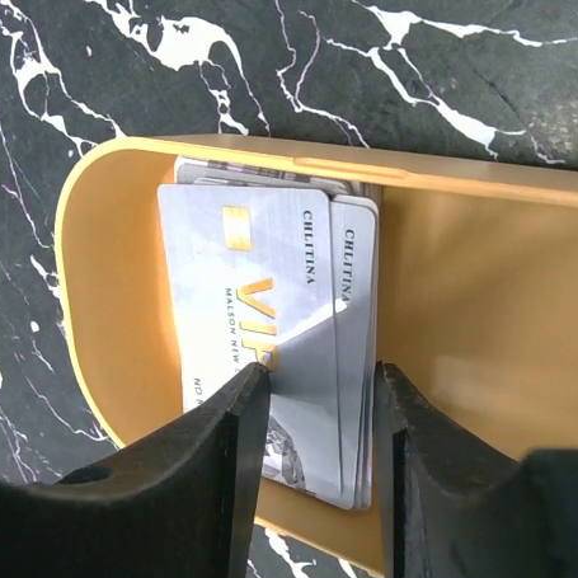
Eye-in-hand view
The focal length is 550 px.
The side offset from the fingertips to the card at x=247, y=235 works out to 1.7 centimetres to the left.
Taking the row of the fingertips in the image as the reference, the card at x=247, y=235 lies above it.
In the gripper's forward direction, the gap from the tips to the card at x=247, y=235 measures 2.1 centimetres.
